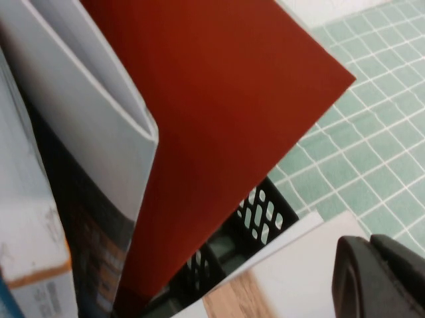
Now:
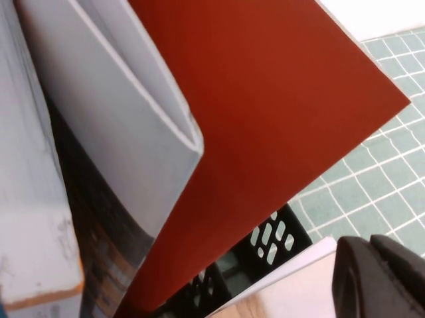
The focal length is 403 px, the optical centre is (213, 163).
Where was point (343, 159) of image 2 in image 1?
[329, 137]
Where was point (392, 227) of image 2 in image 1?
[381, 199]
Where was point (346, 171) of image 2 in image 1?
[334, 149]
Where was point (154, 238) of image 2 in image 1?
[134, 221]
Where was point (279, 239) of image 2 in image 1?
[269, 219]
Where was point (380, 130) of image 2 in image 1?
[364, 106]
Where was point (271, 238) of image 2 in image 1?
[263, 219]
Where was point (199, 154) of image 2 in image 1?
[155, 143]
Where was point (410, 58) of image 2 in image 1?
[390, 32]
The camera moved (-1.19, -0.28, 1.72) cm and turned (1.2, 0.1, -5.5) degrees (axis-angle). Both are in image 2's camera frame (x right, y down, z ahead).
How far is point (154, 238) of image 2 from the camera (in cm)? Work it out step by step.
Match in image 1: (134, 221)
Lens distortion: small
Corrected for the turn = (134, 221) rotated by (-1.2, -0.1, 5.5) degrees = (127, 222)
Parallax in x = 127 - 154 = -27 px
Pixels from centre = 127 - 213 = -86 px
Depth = (focal length × move right - pixels from centre × move ahead) / parallax = (403 × (-1.19) - (-86) × 1.72) / (-27) = (-479.57 - (-147.92)) / (-27) = -331.65 / (-27) = 12.3 cm
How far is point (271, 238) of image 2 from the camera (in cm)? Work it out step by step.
Match in image 1: (263, 219)
Lens distortion: small
Corrected for the turn = (263, 219) rotated by (-1.2, -0.1, 5.5) degrees = (256, 232)
Parallax in x = 256 - 271 = -15 px
Pixels from centre = 256 - 213 = 43 px
Depth = (focal length × move right - pixels from centre × move ahead) / parallax = (403 × (-1.19) - 43 × 1.72) / (-15) = (-479.57 - 73.96) / (-15) = -553.53 / (-15) = 36.9 cm
